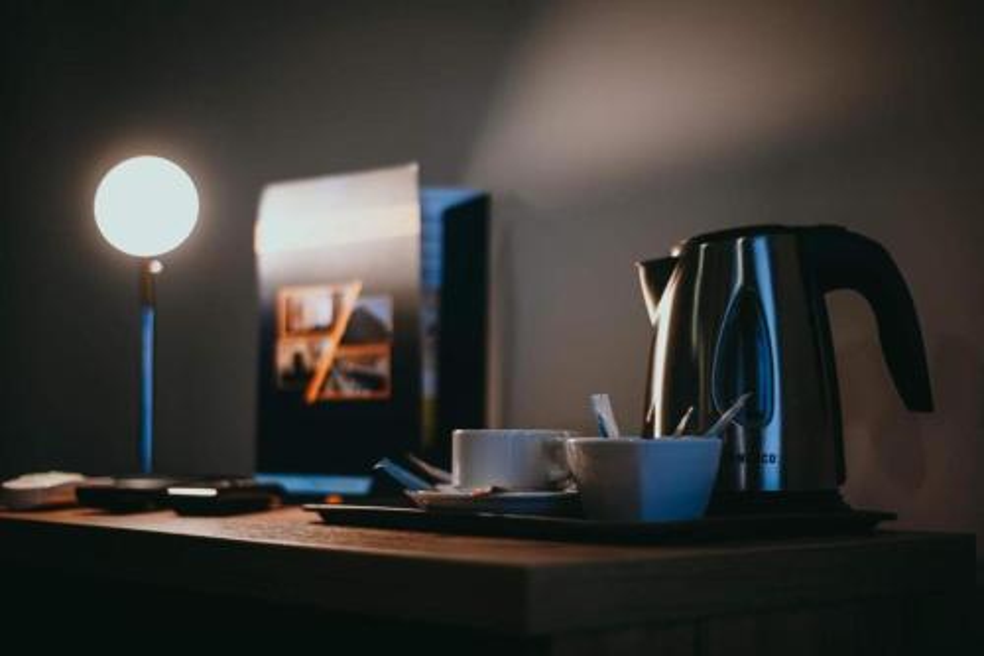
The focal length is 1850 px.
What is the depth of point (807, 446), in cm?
126.6
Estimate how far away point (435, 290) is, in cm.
172.7
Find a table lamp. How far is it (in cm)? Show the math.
Pixel: (146, 235)
Opposite edges: (146, 156), (146, 471)
Span in the image = 471 - 156 = 315 px
Physical span: about 29.7 cm
Distance = focal length * physical span / span in the image = 1850 * 29.7 / 315 = 174.4 cm
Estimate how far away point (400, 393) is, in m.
1.722
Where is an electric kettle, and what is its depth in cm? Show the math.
Pixel: (772, 347)
Opposite edges: (646, 434), (878, 245)
Span in the image = sqrt((878 - 646)^2 + (434 - 245)^2) = 299 px
Physical span: about 20.8 cm
Distance = focal length * physical span / span in the image = 1850 * 20.8 / 299 = 128.7 cm
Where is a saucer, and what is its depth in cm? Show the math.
Pixel: (498, 501)
Opposite edges: (404, 493), (579, 503)
Span in the image = sqrt((579 - 404)^2 + (503 - 493)^2) = 175 px
Physical span: about 11.8 cm
Distance = focal length * physical span / span in the image = 1850 * 11.8 / 175 = 124.7 cm
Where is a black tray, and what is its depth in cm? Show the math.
Pixel: (613, 528)
Opposite edges: (311, 511), (890, 517)
Span in the image = sqrt((890 - 311)^2 + (517 - 511)^2) = 579 px
Physical span: about 36.9 cm
Distance = focal length * physical span / span in the image = 1850 * 36.9 / 579 = 117.9 cm
